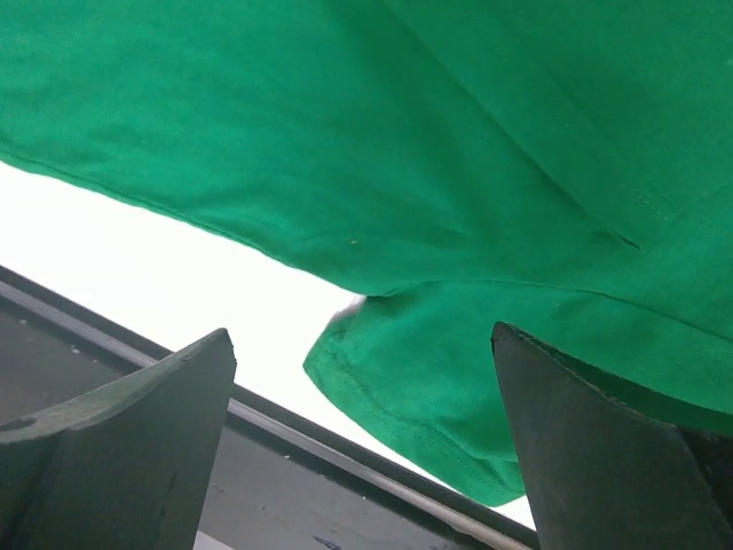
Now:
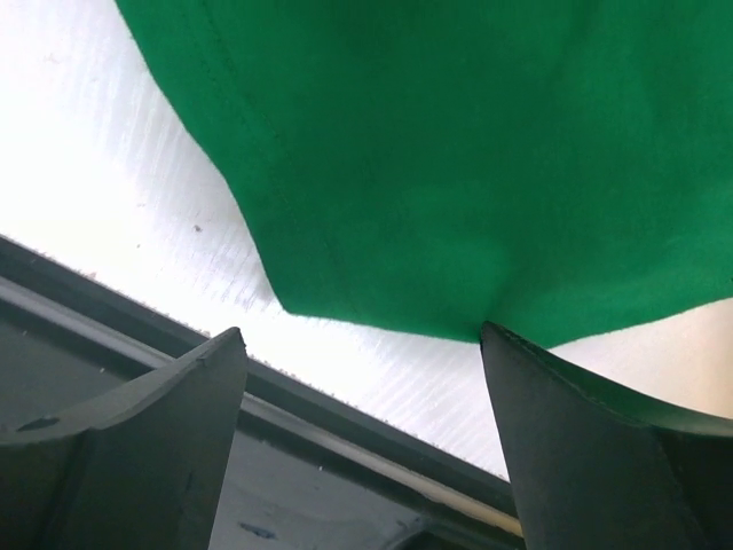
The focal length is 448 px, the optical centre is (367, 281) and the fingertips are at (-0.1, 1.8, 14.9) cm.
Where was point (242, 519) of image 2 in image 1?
[315, 534]
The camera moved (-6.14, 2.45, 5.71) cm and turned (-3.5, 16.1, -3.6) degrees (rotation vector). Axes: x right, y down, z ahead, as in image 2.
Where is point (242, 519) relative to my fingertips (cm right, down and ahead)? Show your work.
Same point in image 1: (315, 534)
Lens distortion: small
Corrected for the turn = (315, 534) rotated by (3.5, -16.1, 3.6) degrees = (167, 509)
Disparity in x = 167 - 242 = -75 px
Pixels from centre = 167 - 367 = -200 px
Depth = (focal length · move right - pixels from centre · move ahead) / disparity = (448 · (-6.14) - (-200) · 5.71) / (-75) = (-2750.72 - (-1142)) / (-75) = -1608.72 / (-75) = 21.4 cm
Right of the camera ≈ -6.1 cm
Down from the camera ≈ 11.5 cm
Offset = (right, down, depth) - fingertips = (-6.1, 11.5, 21.4) - (-0.1, 1.8, 14.9) = (-6.0, 9.7, 6.5) cm
Between the fingers? no
